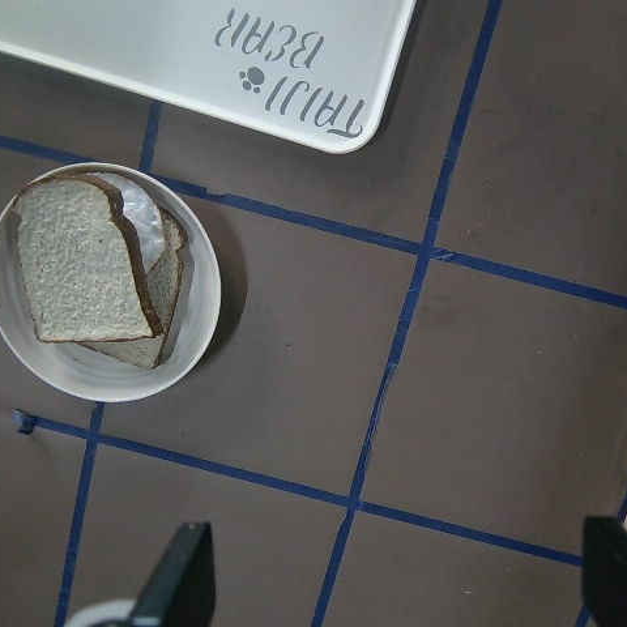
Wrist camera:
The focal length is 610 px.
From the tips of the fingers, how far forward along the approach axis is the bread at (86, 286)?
337 millimetres
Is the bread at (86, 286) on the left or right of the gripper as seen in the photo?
Left
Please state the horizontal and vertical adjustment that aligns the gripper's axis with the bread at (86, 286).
Left 225 millimetres, then up 42 millimetres
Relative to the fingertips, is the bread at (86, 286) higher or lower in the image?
Higher
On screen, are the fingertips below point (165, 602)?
No
